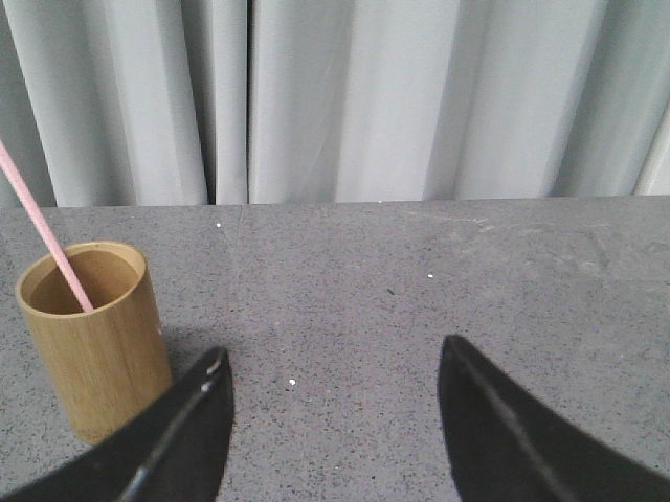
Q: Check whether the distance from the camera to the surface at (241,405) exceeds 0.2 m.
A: yes
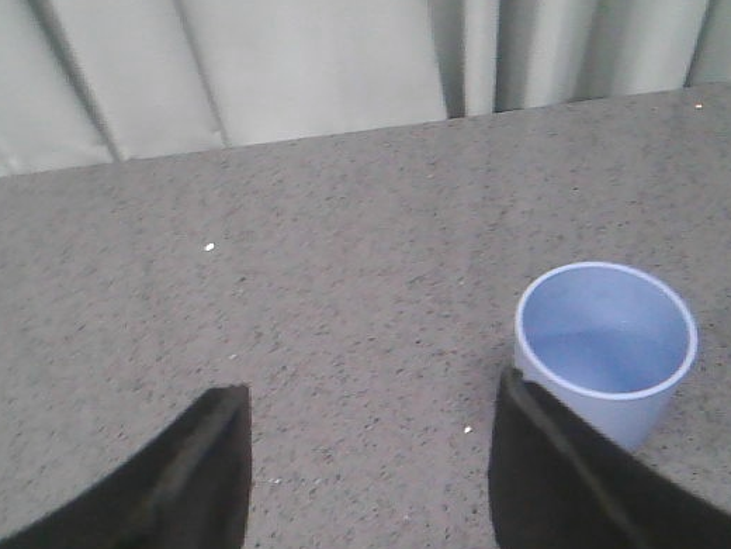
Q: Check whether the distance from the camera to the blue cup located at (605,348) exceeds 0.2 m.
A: yes
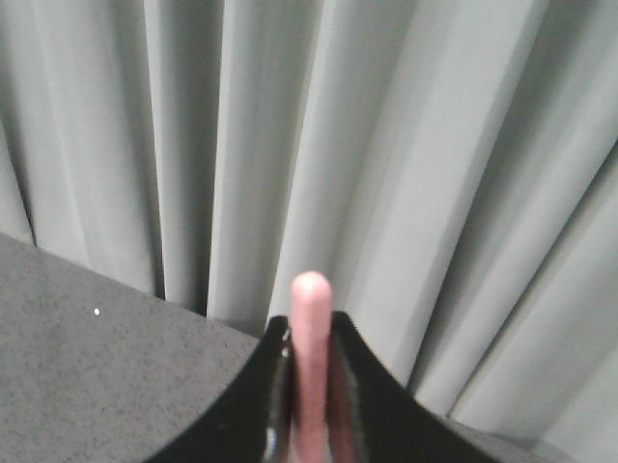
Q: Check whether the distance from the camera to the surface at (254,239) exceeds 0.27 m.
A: yes
